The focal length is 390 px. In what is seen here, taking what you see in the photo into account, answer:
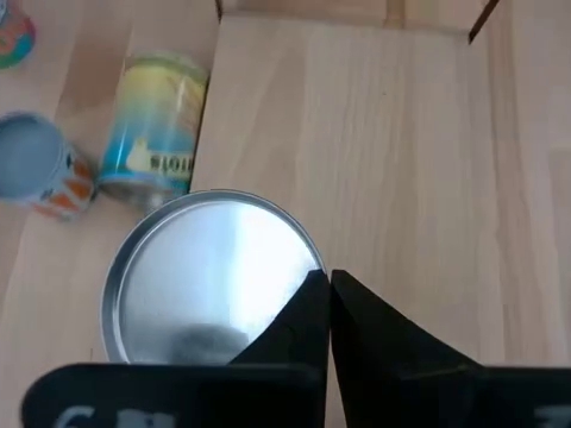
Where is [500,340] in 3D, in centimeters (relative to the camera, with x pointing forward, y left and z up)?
(28.3, -16.1, -9.5)

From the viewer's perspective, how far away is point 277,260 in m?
0.11

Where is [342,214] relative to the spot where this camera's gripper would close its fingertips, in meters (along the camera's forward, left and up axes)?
(0.152, -0.027, 0.020)

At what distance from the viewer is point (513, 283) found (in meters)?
0.29

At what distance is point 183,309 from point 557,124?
0.37m

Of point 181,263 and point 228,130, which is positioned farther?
point 228,130

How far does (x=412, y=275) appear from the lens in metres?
0.25

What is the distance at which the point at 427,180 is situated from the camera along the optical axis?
269 mm

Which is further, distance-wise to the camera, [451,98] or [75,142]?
[75,142]

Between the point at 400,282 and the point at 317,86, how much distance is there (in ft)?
0.51

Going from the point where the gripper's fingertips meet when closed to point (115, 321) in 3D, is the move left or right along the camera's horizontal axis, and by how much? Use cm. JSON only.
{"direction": "left", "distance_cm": 5.9}

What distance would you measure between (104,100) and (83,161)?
72 mm

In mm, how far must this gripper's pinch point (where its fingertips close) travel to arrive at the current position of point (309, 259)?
8

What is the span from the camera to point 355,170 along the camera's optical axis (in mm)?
271

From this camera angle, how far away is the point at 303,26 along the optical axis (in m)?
0.30

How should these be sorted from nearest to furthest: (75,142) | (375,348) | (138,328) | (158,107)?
(375,348)
(138,328)
(158,107)
(75,142)

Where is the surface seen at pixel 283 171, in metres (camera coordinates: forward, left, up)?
(0.270, 0.001, 0.029)

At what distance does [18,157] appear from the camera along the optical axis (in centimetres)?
26.9

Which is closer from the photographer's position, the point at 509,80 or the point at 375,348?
the point at 375,348

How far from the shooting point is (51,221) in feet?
1.01

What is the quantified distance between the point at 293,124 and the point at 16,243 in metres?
0.24

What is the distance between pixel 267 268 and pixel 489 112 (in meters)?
0.31

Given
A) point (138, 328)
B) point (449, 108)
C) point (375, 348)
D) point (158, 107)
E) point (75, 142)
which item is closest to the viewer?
point (375, 348)

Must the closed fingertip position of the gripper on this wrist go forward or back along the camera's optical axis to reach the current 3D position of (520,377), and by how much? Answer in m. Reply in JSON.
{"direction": "back", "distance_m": 0.075}

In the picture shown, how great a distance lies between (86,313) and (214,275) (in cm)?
22.9

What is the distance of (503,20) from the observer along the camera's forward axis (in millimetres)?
365

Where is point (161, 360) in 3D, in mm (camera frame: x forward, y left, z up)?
(105, 34, -40)
